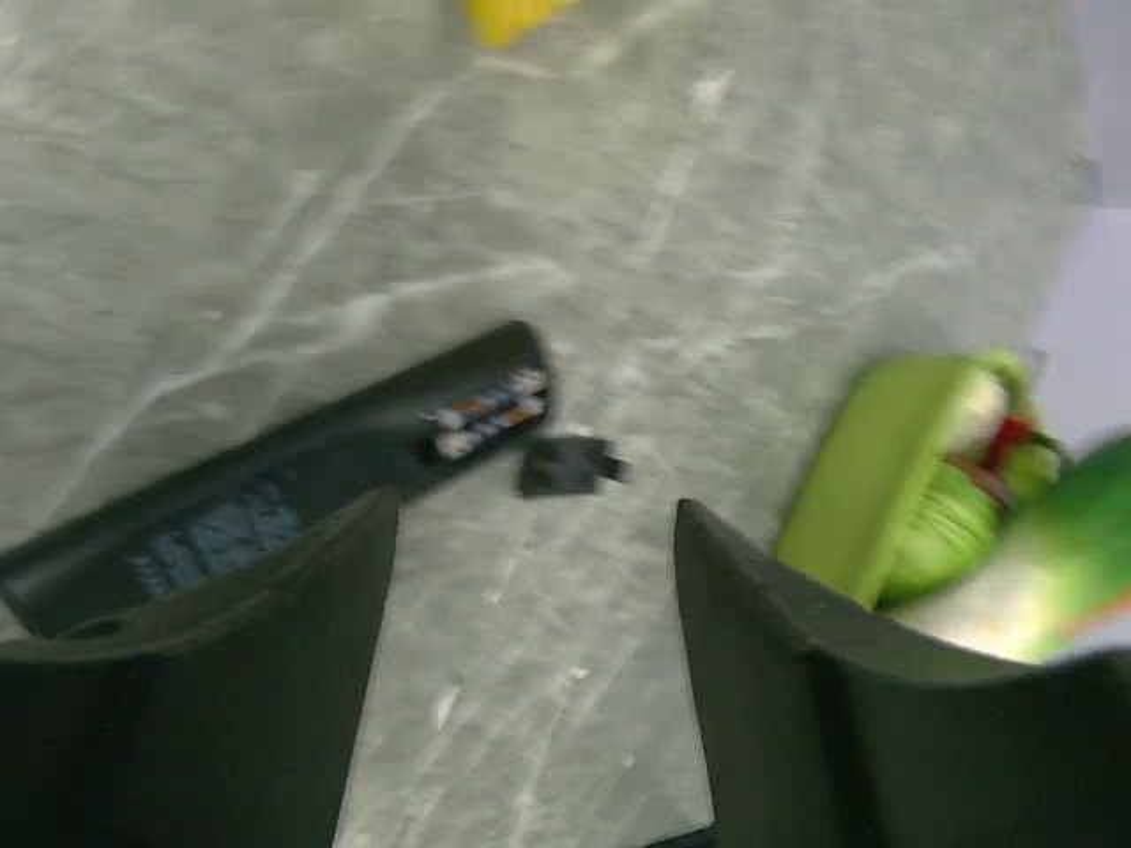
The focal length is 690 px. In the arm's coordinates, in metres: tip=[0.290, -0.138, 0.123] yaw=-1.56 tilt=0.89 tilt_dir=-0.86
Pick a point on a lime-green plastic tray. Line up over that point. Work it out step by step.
Lime-green plastic tray: pixel (870, 477)
Going straight down, the gripper lands at: (311, 393)
Offset right in the picture ≈ 0.322 m
Offset up in the picture ≈ -0.109 m
Picture right, in the arm's axes = (cos(yaw), sin(yaw)) = (cos(-1.56), sin(-1.56)) = (0.011, -1.000)
Picture up, in the arm's axes = (-sin(yaw), cos(yaw)) = (1.000, 0.011)
Move = offset right × picture right + offset up × picture up = 0.322 × (0.011, -1.000) + (-0.109) × (1.000, 0.011) = (-0.105, -0.323) m
New position = tip + move = (0.290, -0.138) + (-0.105, -0.323) = (0.185, -0.461) m
Distance to move = √((-0.105)² + (-0.323)²) = 0.340 m
Already lined up (within 0.02 m)? 0.340 ≥ 0.02, so no
